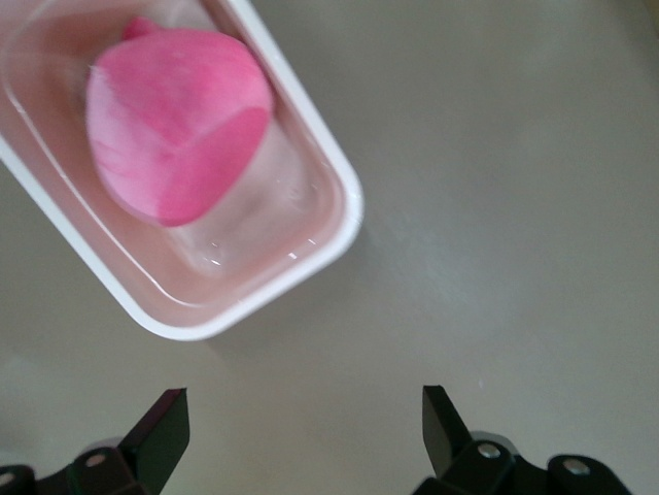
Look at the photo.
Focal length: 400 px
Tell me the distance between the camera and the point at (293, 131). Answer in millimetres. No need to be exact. 435mm
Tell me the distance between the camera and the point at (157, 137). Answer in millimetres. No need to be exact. 314mm
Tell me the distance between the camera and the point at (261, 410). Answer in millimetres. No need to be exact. 540mm
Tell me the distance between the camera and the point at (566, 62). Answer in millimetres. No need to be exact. 477mm
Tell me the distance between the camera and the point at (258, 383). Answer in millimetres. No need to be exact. 532mm
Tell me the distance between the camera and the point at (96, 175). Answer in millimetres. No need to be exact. 425mm
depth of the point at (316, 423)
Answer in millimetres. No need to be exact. 548mm
